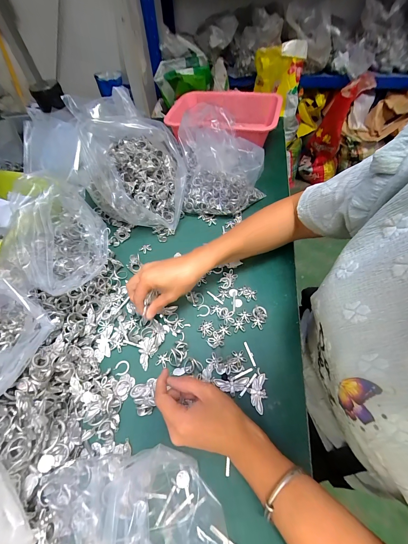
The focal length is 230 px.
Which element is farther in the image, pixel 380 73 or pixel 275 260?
pixel 380 73

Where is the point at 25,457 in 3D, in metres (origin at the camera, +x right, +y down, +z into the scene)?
(-0.194, 0.202, 0.253)

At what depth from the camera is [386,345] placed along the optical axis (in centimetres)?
20.4

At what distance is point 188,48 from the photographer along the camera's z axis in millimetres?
1368

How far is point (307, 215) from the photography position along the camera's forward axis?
0.352 metres

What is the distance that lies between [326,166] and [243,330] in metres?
1.684

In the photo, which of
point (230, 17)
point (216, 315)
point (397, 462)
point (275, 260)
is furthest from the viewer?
point (230, 17)

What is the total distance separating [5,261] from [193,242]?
0.347m

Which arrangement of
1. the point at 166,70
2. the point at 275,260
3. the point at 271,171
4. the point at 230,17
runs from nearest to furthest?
the point at 275,260
the point at 271,171
the point at 230,17
the point at 166,70

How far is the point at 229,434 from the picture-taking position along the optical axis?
0.798 feet

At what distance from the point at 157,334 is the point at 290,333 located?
211 millimetres

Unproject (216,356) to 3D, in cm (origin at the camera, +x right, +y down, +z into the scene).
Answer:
(1.8, 12.7, 34.6)

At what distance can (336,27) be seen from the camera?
1326 millimetres

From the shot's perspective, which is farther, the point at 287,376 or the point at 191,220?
the point at 191,220

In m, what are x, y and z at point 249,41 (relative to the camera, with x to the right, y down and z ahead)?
(0.259, -1.322, 1.331)

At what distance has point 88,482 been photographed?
27.0 centimetres

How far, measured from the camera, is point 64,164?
63.3cm

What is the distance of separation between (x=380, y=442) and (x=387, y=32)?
205.6 cm

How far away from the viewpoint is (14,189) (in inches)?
21.69

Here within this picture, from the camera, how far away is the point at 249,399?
318mm

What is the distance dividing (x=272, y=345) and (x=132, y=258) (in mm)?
300

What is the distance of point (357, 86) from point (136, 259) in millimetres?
1665

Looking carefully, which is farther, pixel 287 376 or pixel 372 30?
pixel 372 30
